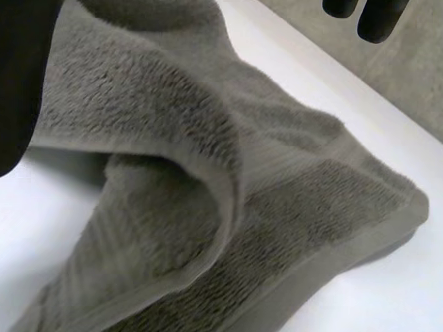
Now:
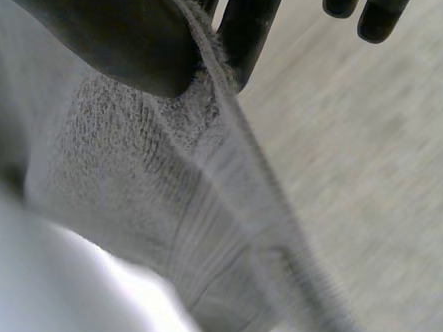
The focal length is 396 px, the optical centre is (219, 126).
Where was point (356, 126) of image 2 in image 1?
out of view
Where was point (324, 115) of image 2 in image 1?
out of view
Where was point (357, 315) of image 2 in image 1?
out of view
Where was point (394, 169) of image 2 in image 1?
out of view
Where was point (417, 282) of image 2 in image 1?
out of view
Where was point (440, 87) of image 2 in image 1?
out of view
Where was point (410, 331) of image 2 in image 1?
out of view
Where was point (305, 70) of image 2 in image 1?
out of view
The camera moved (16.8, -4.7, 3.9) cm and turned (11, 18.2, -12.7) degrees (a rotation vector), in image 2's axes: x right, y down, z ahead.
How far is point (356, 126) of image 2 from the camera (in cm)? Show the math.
Match in image 1: out of view, so can't triangulate
Depth ~ 58.0 cm
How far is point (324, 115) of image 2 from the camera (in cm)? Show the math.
Match in image 1: out of view, so can't triangulate
Depth ~ 60.3 cm
